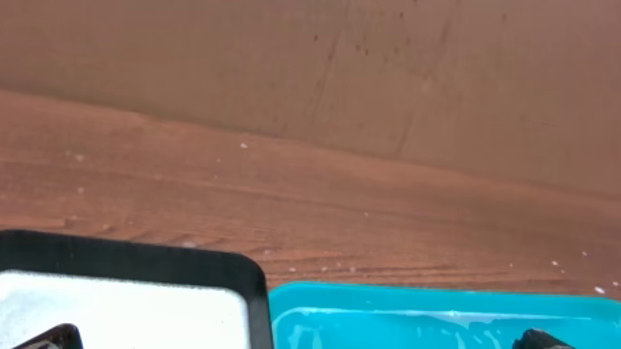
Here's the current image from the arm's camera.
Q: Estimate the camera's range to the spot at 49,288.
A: ~11.2 inches
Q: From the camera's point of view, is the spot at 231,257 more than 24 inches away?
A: no
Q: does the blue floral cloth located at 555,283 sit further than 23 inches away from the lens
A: I can't answer that: there isn't a blue floral cloth in the photo.
